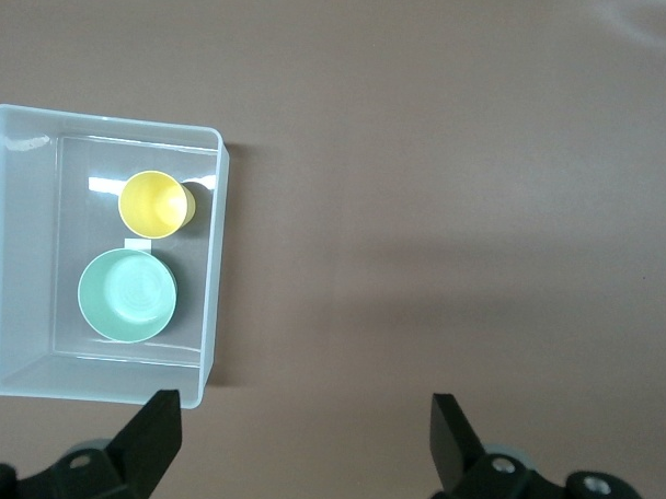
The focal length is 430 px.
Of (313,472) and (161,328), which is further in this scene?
(313,472)

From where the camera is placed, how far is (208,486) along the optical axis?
60.1 cm

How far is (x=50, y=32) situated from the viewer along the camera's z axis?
0.54 metres

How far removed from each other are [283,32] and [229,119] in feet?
0.44

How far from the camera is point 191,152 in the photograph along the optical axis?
56.2 centimetres

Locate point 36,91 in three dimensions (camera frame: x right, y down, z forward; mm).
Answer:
(-380, -203, 544)

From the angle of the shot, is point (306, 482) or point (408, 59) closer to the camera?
point (408, 59)

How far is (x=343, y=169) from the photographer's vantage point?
1.889ft

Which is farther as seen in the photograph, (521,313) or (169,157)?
(521,313)

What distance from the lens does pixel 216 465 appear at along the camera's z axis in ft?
1.97

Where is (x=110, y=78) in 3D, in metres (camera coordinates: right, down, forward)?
(-0.288, -0.222, 0.548)

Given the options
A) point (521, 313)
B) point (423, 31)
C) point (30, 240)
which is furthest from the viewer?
point (521, 313)

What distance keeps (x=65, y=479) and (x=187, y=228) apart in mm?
498

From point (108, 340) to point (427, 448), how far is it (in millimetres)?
478

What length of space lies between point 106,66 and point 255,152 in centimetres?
21.8

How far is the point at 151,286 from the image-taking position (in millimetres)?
573

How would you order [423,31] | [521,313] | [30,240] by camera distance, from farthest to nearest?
[521,313] > [423,31] > [30,240]

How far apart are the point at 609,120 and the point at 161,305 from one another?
674mm

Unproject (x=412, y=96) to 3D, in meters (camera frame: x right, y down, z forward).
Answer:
(0.107, -0.206, 0.574)

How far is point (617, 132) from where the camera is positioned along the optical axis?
0.60 metres

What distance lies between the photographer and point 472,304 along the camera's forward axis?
23.72 inches

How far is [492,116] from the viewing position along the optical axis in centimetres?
58.3
